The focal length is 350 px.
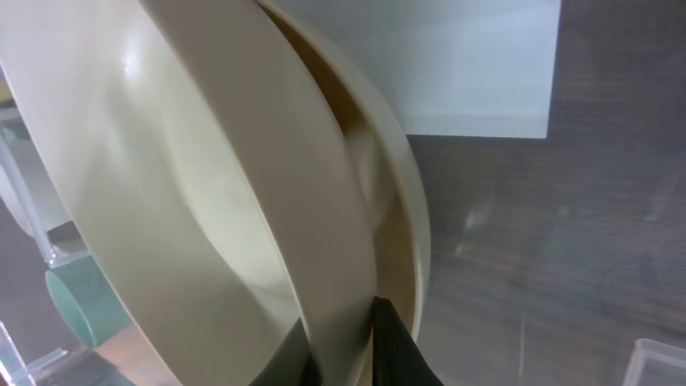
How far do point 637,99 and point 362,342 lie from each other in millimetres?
113

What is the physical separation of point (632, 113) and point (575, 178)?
0.088ft

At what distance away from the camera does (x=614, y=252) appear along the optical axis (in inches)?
4.97

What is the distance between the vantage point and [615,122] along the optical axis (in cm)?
11.3

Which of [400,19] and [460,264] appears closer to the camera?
[400,19]

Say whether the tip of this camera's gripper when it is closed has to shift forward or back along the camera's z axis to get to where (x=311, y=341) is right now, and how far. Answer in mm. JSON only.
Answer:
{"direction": "back", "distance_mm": 25}

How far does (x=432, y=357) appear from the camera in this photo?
19.3 cm

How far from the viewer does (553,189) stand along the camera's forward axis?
0.131 m

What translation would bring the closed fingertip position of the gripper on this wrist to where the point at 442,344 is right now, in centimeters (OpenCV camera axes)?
(5.5, 4.7, 9.1)

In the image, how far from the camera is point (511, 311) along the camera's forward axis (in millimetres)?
157

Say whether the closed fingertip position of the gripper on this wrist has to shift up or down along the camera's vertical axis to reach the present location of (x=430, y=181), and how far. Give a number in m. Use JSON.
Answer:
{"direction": "up", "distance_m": 0.039}

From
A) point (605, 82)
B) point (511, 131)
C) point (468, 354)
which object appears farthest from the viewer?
point (468, 354)

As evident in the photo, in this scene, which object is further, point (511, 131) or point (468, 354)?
point (468, 354)

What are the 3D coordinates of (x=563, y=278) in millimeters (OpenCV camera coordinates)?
(90, 35, 139)

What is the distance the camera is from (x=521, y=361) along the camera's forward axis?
16.3 cm

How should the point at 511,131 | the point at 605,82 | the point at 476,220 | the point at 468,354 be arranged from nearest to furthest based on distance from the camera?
the point at 605,82 → the point at 511,131 → the point at 476,220 → the point at 468,354

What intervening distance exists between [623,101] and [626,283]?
67 millimetres

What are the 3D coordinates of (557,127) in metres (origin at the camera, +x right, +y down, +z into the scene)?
(0.078, -0.023, 0.123)

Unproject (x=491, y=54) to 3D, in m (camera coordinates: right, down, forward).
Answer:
(0.055, -0.050, 0.126)

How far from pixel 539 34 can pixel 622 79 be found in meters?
0.029

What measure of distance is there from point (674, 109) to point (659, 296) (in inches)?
2.61

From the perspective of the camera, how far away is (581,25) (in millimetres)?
110

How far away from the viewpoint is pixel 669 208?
113 millimetres

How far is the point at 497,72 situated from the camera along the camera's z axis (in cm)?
12.7

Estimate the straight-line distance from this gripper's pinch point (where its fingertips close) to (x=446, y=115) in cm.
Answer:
9.3

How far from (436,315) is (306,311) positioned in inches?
5.25

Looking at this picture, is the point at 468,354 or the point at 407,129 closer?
the point at 407,129
